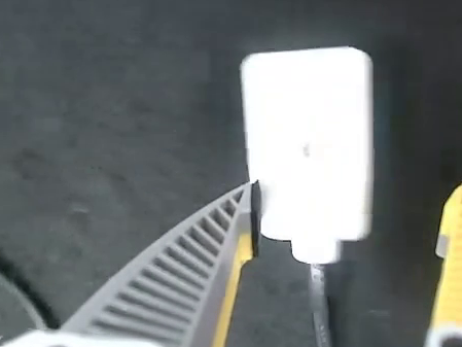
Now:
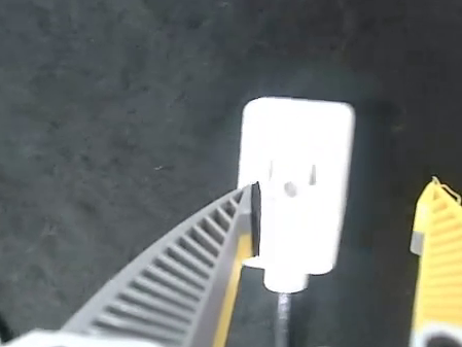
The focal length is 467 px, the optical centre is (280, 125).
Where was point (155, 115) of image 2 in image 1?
[172, 74]
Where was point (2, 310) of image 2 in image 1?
[44, 291]
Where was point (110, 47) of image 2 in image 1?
[116, 5]
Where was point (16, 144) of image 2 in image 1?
[36, 120]
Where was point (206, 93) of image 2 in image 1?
[222, 43]
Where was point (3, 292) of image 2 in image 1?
[43, 273]
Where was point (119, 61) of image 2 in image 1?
[127, 19]
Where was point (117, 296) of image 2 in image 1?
on the gripper
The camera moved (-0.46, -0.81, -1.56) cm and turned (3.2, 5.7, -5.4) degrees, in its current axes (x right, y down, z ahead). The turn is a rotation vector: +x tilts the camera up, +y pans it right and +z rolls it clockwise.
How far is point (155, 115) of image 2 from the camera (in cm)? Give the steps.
In image 1: (172, 74)
Lens distortion: small
With the camera's turn undone = (172, 74) rotated by (-3.2, -5.7, 5.4) degrees = (127, 87)
Shift in x = 127 - 155 = -28 px
Pixels from centre = 127 - 280 = -153 px
Depth = (focal length * move right - pixels from centre * move ahead) / shift = (467 * (-0.46) - (-153) * (-1.56)) / (-28) = (-214.82 - 238.68) / (-28) = -453.5 / (-28) = 16.2 cm
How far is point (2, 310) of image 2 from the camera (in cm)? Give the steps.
In image 1: (44, 291)
Lens distortion: small
With the camera's turn undone = (44, 291) rotated by (-3.2, -5.7, 5.4) degrees = (-41, 305)
Shift in x = -41 - 2 = -43 px
Pixels from centre = -41 - 280 = -321 px
Depth = (focal length * move right - pixels from centre * move ahead) / shift = (467 * (-0.46) - (-321) * (-1.56)) / (-43) = (-214.82 - 500.76) / (-43) = -715.58 / (-43) = 16.6 cm
